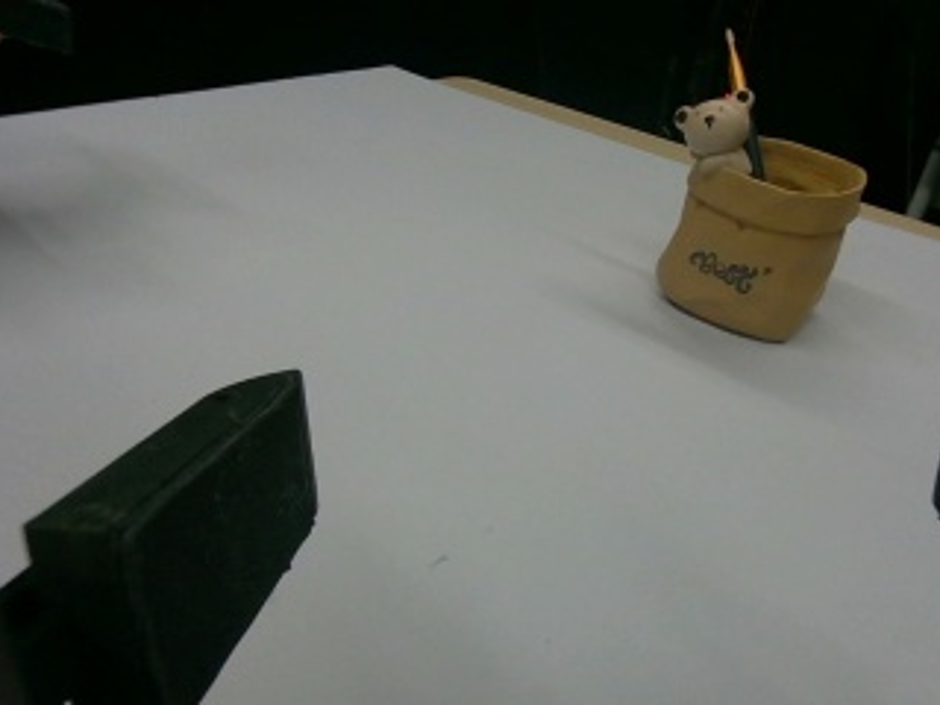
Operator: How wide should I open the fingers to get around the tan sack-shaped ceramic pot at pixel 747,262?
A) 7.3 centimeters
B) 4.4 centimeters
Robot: A
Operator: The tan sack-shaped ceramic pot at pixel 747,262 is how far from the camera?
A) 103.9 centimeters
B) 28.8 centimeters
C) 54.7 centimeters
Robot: B
